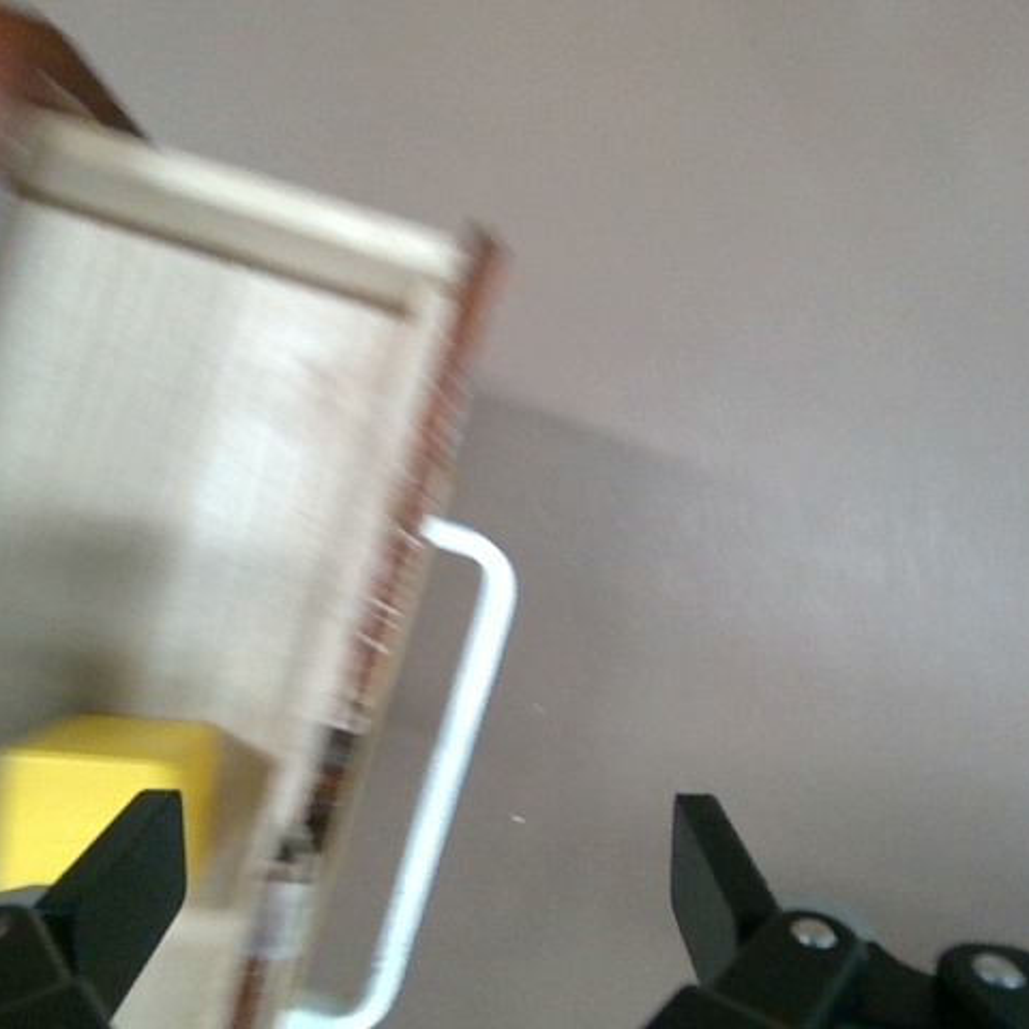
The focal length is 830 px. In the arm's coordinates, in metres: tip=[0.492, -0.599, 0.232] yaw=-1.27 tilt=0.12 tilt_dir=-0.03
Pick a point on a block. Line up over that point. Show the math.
Block: pixel (88, 802)
Going straight down, the gripper lands at: (441, 666)
Error right in the picture: about -0.098 m
Error up in the picture: about -0.012 m
Picture right, in the arm's axes = (cos(yaw), sin(yaw)) = (cos(-1.27), sin(-1.27)) = (0.296, -0.955)
Picture up, in the arm's axes = (-sin(yaw), cos(yaw)) = (0.955, 0.296)
Move = error right * picture right + error up * picture up = -0.098 * (0.296, -0.955) + (-0.012) * (0.955, 0.296) = (-0.040, 0.090) m
New position = tip + move = (0.492, -0.599) + (-0.040, 0.090) = (0.452, -0.509) m
Length of the move = sqrt((-0.040)^2 + 0.090^2) = 0.098 m
Lined up before the move (within 0.02 m)? 0.098 >= 0.02, so no
